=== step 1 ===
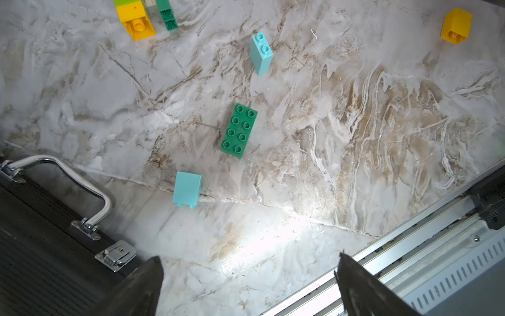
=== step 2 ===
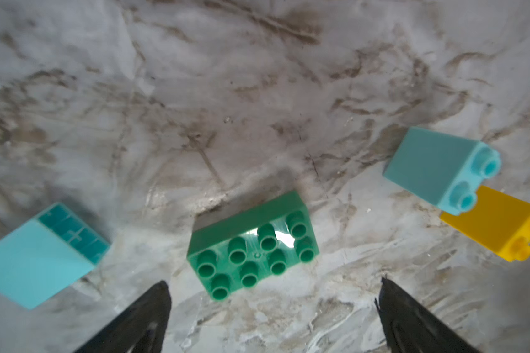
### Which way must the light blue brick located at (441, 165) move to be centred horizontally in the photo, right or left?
left

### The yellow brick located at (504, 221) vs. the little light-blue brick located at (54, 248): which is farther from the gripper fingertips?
yellow brick

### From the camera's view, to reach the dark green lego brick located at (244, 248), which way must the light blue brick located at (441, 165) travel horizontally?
left

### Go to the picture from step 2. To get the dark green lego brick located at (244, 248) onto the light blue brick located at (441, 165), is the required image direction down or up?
up

